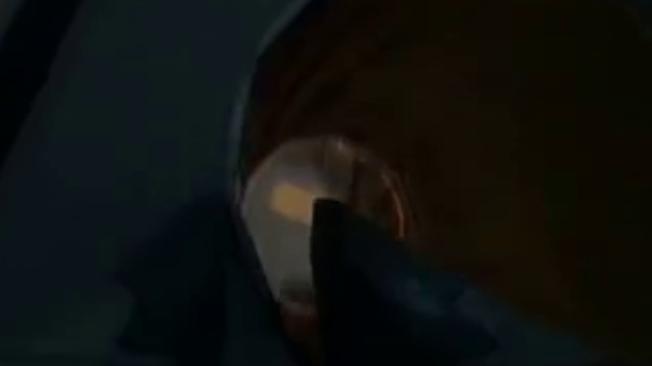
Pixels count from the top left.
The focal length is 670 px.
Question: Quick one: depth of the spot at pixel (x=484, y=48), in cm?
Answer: Approximately 12.8 cm

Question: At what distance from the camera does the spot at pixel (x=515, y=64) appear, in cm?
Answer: Approximately 12.9 cm

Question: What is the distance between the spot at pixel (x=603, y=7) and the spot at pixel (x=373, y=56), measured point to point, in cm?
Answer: Approximately 4.3 cm

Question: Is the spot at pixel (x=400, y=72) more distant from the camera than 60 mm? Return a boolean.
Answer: True

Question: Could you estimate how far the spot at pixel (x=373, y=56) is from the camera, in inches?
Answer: Approximately 5.4 in

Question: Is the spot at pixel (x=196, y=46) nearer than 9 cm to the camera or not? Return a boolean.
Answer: False

